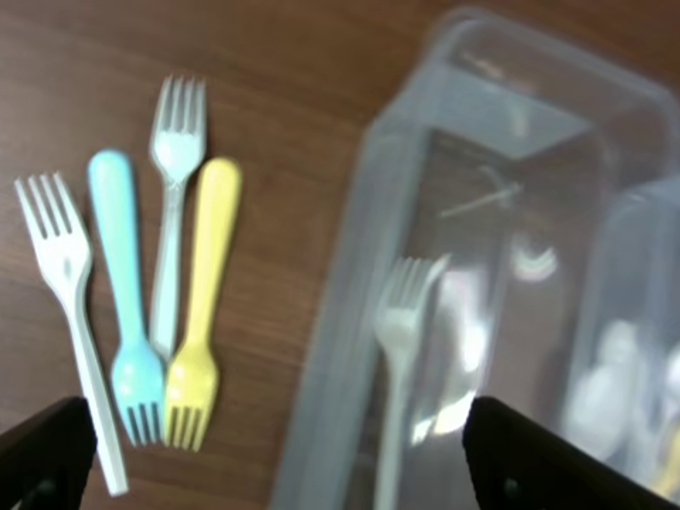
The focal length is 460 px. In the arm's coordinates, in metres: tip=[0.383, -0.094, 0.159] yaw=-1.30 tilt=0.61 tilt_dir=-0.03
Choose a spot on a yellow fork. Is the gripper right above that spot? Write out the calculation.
Yellow fork: at (193, 377)
Going straight down, the gripper lands at: (219, 351)
Offset right in the image ~ -0.014 m
Offset up in the image ~ -0.013 m
Image right, in the arm's axes = (cos(yaw), sin(yaw)) = (cos(-1.30), sin(-1.30)) = (0.267, -0.964)
Image up, in the arm's axes = (-sin(yaw), cos(yaw)) = (0.964, 0.267)
Move = offset right * image right + offset up * image up = -0.014 * (0.267, -0.964) + (-0.013) * (0.964, 0.267) = (-0.016, 0.010) m
Target = tip + move = (0.383, -0.094) + (-0.016, 0.010) = (0.367, -0.084) m
Distance to move = sqrt((-0.016)**2 + 0.010**2) = 0.019 m
Lined up (within 0.02 m)? 0.019 < 0.02, so yes
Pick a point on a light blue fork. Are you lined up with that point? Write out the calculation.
Light blue fork: at (136, 374)
Going straight down, the gripper lands at: (219, 351)
Offset right in the image ~ -0.044 m
Offset up in the image ~ -0.012 m
Image right, in the arm's axes = (cos(yaw), sin(yaw)) = (cos(-1.30), sin(-1.30)) = (0.267, -0.964)
Image up, in the arm's axes = (-sin(yaw), cos(yaw)) = (0.964, 0.267)
Move = offset right * image right + offset up * image up = -0.044 * (0.267, -0.964) + (-0.012) * (0.964, 0.267) = (-0.023, 0.039) m
Target = tip + move = (0.383, -0.094) + (-0.023, 0.039) = (0.360, -0.055) m
Distance to move = sqrt((-0.023)**2 + 0.039**2) = 0.045 m
Lined up (within 0.02 m)? 0.045 >= 0.02, so no
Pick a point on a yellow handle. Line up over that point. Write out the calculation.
Yellow handle: at (218, 182)
Going straight down, the gripper lands at: (219, 351)
Offset right in the image ~ -0.004 m
Offset up in the image ~ 0.094 m
Image right, in the arm's axes = (cos(yaw), sin(yaw)) = (cos(-1.30), sin(-1.30)) = (0.267, -0.964)
Image up, in the arm's axes = (-sin(yaw), cos(yaw)) = (0.964, 0.267)
Move = offset right * image right + offset up * image up = -0.004 * (0.267, -0.964) + 0.094 * (0.964, 0.267) = (0.090, 0.029) m
Target = tip + move = (0.383, -0.094) + (0.090, 0.029) = (0.473, -0.065) m
Distance to move = sqrt(0.090**2 + 0.029**2) = 0.095 m
Already lined up (within 0.02 m)? 0.095 >= 0.02, so no
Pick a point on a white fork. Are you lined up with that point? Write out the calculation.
White fork: at (177, 135)
Going straight down, the gripper lands at: (219, 351)
Offset right in the image ~ -0.028 m
Offset up in the image ~ 0.120 m
Image right, in the arm's axes = (cos(yaw), sin(yaw)) = (cos(-1.30), sin(-1.30)) = (0.267, -0.964)
Image up, in the arm's axes = (-sin(yaw), cos(yaw)) = (0.964, 0.267)
Move = offset right * image right + offset up * image up = -0.028 * (0.267, -0.964) + 0.120 * (0.964, 0.267) = (0.108, 0.059) m
Target = tip + move = (0.383, -0.094) + (0.108, 0.059) = (0.491, -0.035) m
Distance to move = sqrt(0.108**2 + 0.059**2) = 0.123 m
Lined up (within 0.02 m)? 0.123 >= 0.02, so no
